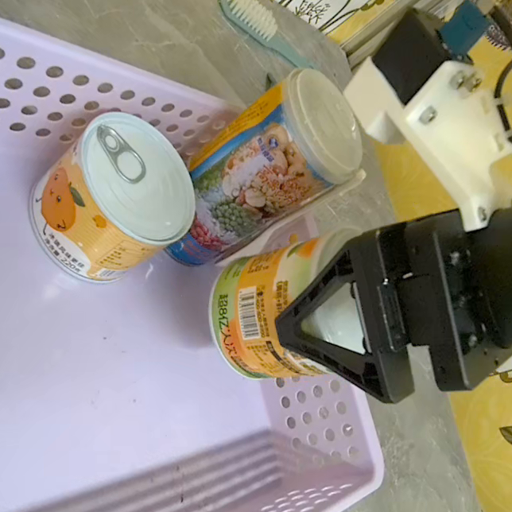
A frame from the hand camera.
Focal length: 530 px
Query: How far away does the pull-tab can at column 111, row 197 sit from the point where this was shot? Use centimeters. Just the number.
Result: 28.6
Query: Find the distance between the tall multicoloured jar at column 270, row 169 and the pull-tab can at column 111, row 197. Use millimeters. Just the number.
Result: 94
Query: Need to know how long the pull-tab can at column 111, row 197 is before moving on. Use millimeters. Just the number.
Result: 95
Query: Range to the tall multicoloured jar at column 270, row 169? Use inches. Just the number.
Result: 12.5
